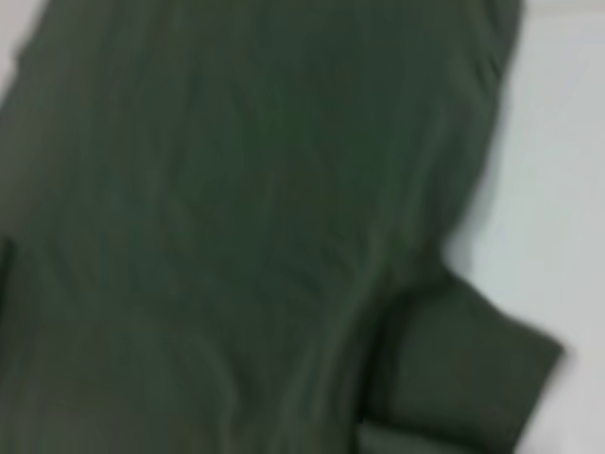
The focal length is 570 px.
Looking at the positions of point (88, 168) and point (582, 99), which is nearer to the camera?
point (582, 99)

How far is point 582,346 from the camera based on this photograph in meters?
0.28

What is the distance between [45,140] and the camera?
1.728ft

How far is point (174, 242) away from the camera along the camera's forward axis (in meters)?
0.42

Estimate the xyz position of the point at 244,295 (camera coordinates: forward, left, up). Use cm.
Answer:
(37.3, 4.2, -4.3)

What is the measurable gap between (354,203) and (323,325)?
0.08 metres

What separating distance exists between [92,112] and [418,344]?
0.36 meters

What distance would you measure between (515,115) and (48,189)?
384 mm

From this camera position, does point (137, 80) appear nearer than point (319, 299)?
No

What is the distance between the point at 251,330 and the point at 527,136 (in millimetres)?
201

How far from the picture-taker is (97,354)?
0.41 meters

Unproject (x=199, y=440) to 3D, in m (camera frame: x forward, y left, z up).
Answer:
(0.351, 0.066, -0.129)

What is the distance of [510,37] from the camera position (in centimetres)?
35.2

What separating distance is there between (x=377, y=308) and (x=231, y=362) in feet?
0.34

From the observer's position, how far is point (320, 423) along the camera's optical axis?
30.5cm

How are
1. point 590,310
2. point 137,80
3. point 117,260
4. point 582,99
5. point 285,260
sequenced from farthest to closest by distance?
point 137,80
point 117,260
point 285,260
point 582,99
point 590,310

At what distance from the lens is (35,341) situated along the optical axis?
1.455 ft

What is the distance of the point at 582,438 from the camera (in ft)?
0.87

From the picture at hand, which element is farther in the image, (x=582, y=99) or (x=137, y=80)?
(x=137, y=80)

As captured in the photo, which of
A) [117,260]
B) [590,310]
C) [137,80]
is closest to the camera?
[590,310]

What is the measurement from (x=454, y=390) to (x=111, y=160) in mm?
330

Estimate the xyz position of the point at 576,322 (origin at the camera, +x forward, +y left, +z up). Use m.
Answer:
(0.283, -0.131, -0.046)

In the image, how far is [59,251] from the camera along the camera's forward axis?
0.47 meters
